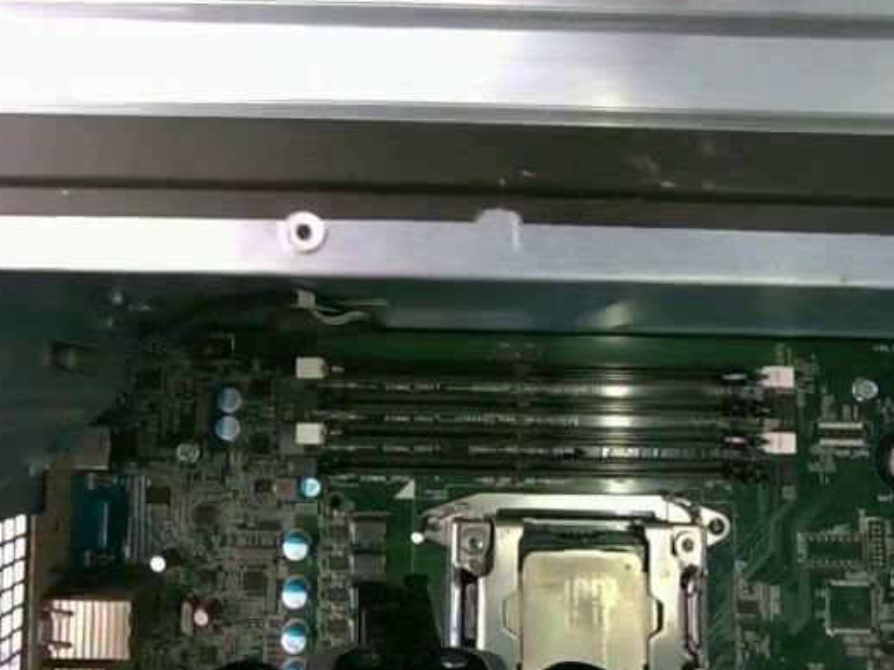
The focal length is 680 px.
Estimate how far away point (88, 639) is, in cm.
19.2
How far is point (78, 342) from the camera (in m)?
0.149
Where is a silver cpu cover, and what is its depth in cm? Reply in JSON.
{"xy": [592, 579], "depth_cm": 21.5}
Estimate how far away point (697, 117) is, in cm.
26.0
